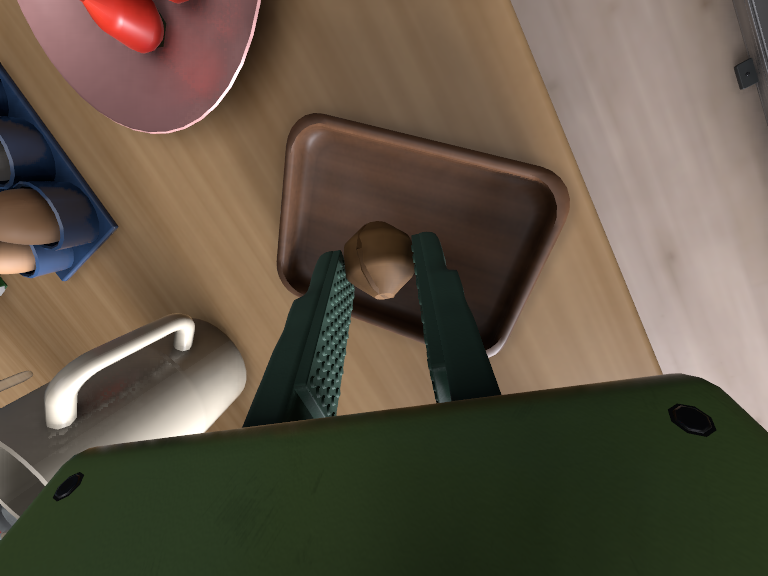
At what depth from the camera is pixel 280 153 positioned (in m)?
0.191

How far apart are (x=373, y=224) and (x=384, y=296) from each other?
0.030m

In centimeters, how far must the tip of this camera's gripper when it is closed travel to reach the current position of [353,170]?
6.1

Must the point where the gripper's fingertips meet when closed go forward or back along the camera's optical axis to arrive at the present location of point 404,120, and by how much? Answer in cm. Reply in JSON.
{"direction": "forward", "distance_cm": 1.9}

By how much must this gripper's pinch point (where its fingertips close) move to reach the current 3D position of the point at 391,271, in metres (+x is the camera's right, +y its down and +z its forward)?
(0.004, 0.012, -0.028)

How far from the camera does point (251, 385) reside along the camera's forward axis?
0.911ft

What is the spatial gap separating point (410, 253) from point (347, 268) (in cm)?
2.6

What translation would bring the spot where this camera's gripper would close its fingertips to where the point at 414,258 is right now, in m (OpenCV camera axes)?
(0.013, 0.008, -0.033)

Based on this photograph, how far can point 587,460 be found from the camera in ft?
0.121

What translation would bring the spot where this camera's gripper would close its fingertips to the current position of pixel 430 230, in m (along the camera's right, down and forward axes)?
(0.028, -0.015, 0.029)

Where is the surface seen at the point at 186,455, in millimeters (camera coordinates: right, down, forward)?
(-33, 28, 50)

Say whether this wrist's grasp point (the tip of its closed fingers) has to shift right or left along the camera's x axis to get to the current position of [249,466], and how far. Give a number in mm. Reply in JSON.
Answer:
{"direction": "left", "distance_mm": 20}

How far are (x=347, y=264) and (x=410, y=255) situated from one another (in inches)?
1.02

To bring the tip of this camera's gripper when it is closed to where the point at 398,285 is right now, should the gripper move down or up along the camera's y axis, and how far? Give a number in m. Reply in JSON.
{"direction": "down", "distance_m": 0.018}

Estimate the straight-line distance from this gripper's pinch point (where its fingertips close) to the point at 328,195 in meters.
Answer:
0.064

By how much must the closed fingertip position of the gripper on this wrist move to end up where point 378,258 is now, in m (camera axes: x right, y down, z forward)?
(-0.001, 0.007, -0.030)

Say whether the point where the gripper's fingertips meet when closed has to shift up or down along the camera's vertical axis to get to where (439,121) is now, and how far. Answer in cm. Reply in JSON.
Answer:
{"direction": "up", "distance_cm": 6.9}

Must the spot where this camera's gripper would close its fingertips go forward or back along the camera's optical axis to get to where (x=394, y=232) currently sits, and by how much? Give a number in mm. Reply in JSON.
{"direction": "back", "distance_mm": 25}

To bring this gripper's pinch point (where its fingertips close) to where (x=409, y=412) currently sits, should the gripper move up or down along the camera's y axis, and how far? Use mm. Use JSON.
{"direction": "down", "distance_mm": 39}

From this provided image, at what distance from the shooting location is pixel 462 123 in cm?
15.6
